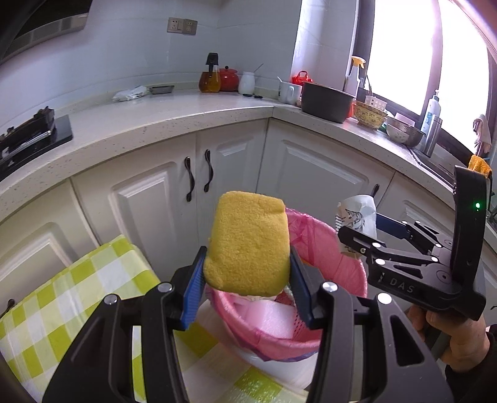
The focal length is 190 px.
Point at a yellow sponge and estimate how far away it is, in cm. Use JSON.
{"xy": [247, 260], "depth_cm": 10.4}
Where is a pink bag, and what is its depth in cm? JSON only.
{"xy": [314, 240], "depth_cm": 35.0}
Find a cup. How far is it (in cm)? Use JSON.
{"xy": [289, 93], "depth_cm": 62.5}
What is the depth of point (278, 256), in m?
0.108
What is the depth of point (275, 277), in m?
0.101
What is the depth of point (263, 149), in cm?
68.3
